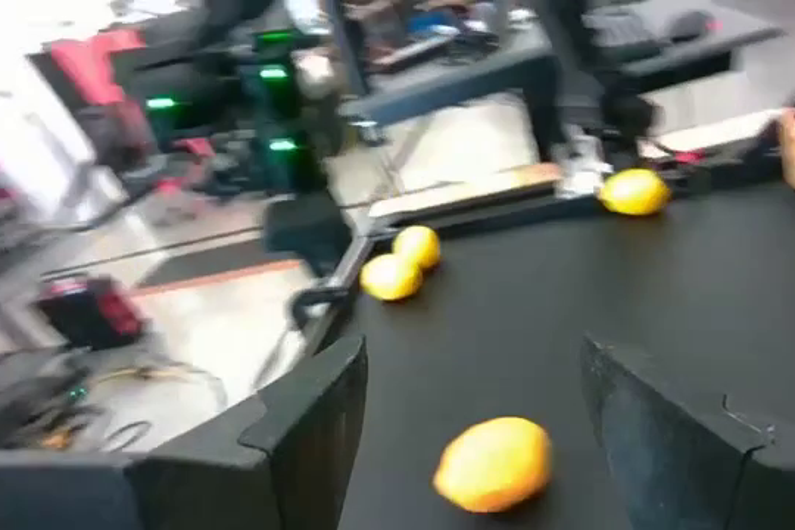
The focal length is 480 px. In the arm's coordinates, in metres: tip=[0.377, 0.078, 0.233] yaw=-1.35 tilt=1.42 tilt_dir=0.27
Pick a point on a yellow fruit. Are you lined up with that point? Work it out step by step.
Yellow fruit: at (492, 471)
Spot straight below the gripper: below the picture
Offset right in the picture: about -0.033 m
Offset up in the picture: about 0.118 m
Picture right, in the arm's axes = (cos(yaw), sin(yaw)) = (cos(-1.35), sin(-1.35)) = (0.219, -0.976)
Picture up, in the arm's axes = (-sin(yaw), cos(yaw)) = (0.976, 0.219)
Move = offset right * picture right + offset up * picture up = -0.033 * (0.219, -0.976) + 0.118 * (0.976, 0.219) = (0.108, 0.058) m
Target = tip + move = (0.377, 0.078) + (0.108, 0.058) = (0.485, 0.136) m
Length of the move = sqrt(0.108^2 + 0.058^2) = 0.123 m
Lined up (within 0.02 m)? 0.123 >= 0.02, so no
